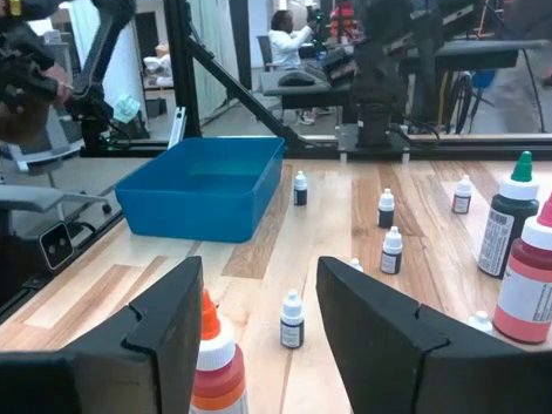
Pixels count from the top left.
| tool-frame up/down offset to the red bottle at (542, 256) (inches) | down 2.8 |
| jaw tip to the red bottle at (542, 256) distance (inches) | 10.4 |
